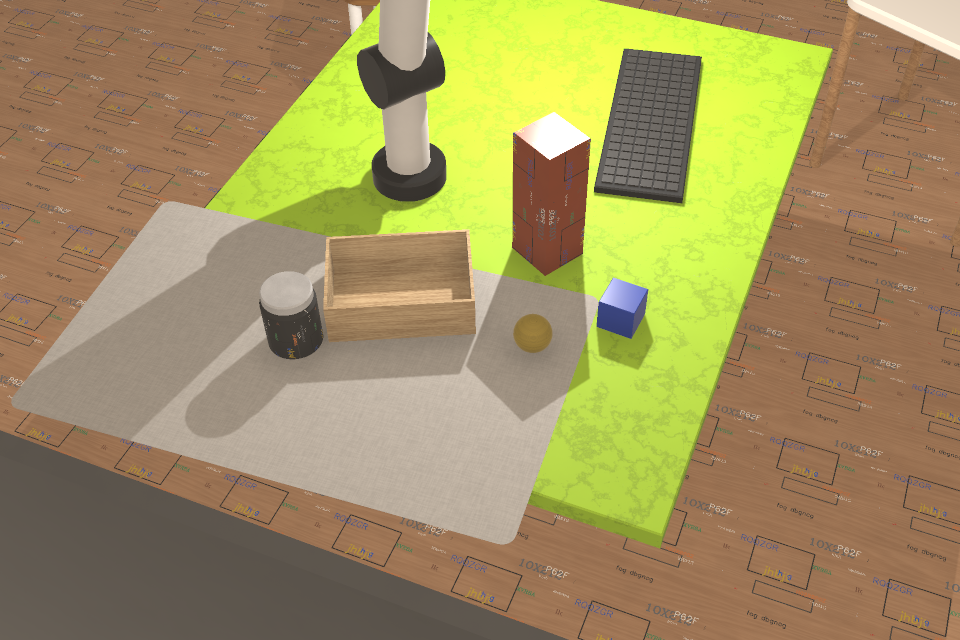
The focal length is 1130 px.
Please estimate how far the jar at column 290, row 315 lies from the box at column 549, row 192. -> Roughly 0.36m in a straight line.
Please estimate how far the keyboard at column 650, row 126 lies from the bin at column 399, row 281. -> Roughly 0.49m in a straight line.
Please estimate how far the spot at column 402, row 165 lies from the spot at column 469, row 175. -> Roughly 0.12m in a straight line.
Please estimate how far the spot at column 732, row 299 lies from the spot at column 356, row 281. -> Roughly 0.51m in a straight line.
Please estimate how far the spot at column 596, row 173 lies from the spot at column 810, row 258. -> Roughly 0.99m in a straight line.
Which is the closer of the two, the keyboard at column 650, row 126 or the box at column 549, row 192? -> The box, it seems.
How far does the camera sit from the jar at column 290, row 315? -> Around 1.40m.
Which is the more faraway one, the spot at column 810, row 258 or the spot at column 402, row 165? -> It's the spot at column 810, row 258.
